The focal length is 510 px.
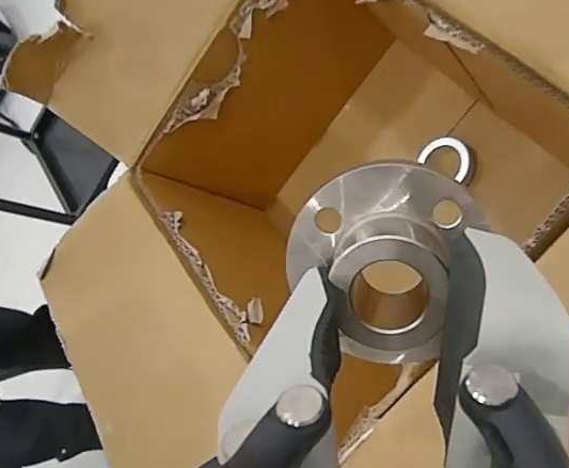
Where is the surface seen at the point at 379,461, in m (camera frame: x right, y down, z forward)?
(0.049, 0.123, 0.267)

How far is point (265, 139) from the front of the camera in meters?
0.499

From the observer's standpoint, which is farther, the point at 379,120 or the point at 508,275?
the point at 379,120

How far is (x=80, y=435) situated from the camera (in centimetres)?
116.2

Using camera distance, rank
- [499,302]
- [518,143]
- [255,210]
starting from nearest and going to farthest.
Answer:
[499,302] → [518,143] → [255,210]

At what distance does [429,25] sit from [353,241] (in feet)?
0.783

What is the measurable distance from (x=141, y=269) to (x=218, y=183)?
0.121m

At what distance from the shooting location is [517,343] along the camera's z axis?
0.273ft

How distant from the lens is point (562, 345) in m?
0.082

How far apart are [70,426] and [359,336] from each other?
45.81 inches

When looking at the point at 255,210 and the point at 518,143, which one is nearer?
the point at 518,143

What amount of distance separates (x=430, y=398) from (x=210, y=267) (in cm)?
20.5

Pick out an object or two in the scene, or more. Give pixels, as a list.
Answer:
- round metal flange [385, 261]

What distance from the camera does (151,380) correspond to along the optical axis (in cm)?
38.1

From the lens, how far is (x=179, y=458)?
1.137 ft

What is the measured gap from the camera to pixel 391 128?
486 millimetres

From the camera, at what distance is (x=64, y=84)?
45.7 centimetres

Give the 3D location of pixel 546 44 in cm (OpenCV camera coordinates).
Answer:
(12.6, -9.3, 23.3)
